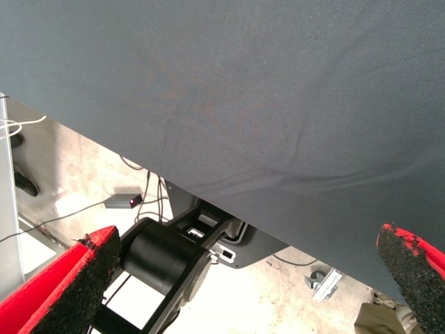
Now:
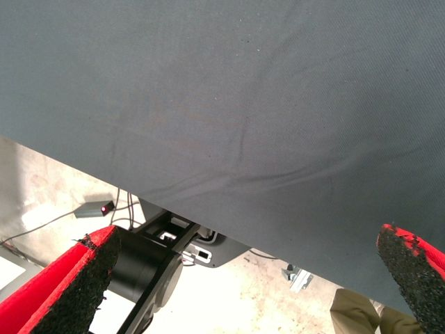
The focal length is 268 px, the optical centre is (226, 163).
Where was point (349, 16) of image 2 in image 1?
[433, 12]
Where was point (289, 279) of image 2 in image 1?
[312, 287]
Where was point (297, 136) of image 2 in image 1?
[359, 137]
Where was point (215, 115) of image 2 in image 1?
[273, 112]
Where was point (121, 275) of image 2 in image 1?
[151, 267]
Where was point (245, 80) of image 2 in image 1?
[309, 78]
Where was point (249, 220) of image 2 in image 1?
[298, 221]
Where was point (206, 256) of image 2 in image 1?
[230, 256]
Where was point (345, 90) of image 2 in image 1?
[419, 91]
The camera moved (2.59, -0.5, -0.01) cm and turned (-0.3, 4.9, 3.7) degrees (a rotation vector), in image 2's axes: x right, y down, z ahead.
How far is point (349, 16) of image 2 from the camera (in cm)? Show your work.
Same point in image 1: (433, 12)
Lens distortion: small
Without the rotation = (433, 12) rotated by (0.3, -4.9, -3.7) degrees = (390, 7)
Parallax in x = 390 − 349 = 41 px
Pixels from centre = 390 − 226 = 164 px
Depth = (focal length × move right − pixels from centre × move ahead) ÷ parallax = (268 × 2.59 − 164 × (-0.01)) ÷ 41 = (694.12 − (-1.64)) ÷ 41 = 695.76 ÷ 41 = 17.0 cm
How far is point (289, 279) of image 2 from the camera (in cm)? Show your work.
Same point in image 1: (312, 287)
Lens distortion: small
Without the rotation = (312, 287) rotated by (0.3, -4.9, -3.7) degrees = (295, 277)
Parallax in x = 295 − 289 = 6 px, too small to triangulate
Estimated depth ≈ 126.2 cm
